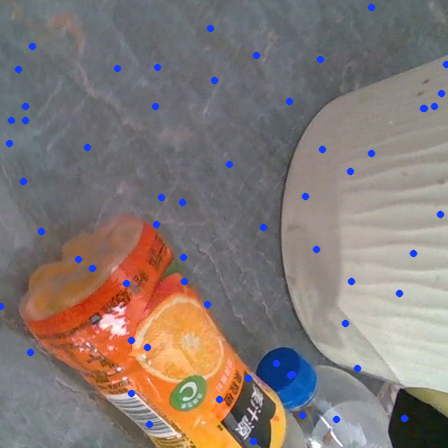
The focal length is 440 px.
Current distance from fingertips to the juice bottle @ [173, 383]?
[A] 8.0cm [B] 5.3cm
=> A
